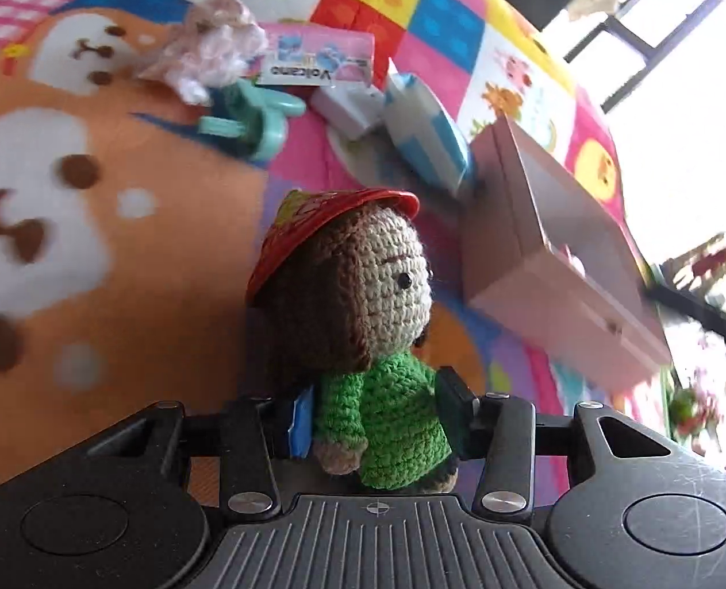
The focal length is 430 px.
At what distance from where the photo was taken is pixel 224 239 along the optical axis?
19.2 centimetres

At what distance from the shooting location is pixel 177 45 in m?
0.191

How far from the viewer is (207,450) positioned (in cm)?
9.0

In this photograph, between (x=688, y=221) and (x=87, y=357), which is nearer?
(x=87, y=357)

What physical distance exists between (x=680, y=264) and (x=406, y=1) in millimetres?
1630

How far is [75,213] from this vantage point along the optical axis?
0.148 m

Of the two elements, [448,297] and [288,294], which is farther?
[448,297]

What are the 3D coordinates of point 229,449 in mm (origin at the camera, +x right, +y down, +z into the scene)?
(-26, 30, 77)

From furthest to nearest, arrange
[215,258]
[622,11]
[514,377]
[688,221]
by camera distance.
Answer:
[622,11], [688,221], [514,377], [215,258]

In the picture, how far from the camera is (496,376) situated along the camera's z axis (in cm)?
25.7

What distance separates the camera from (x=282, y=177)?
9.41 inches

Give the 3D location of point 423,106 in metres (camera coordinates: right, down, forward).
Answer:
(0.043, -0.134, 0.285)

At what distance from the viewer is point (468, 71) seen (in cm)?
44.7

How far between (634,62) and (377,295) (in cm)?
309.7

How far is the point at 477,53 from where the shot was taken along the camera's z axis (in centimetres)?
45.1

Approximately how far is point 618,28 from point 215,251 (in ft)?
11.035

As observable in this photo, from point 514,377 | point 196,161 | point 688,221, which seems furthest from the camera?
point 688,221

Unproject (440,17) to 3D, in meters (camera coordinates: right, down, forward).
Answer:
(0.088, -0.321, 0.420)

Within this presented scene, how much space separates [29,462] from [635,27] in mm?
3443

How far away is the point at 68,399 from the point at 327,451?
88 mm

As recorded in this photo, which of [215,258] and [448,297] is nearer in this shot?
[215,258]

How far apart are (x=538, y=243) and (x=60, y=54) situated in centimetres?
31.7

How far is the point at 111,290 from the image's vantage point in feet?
0.477
